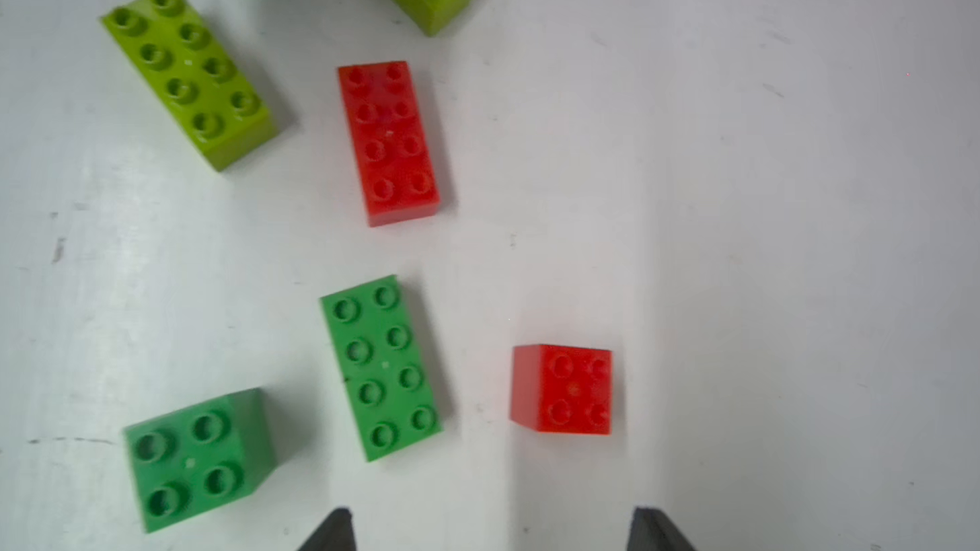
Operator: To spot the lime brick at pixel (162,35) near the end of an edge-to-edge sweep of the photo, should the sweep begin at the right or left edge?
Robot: right
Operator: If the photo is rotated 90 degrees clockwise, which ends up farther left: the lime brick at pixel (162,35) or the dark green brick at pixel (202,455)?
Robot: the dark green brick
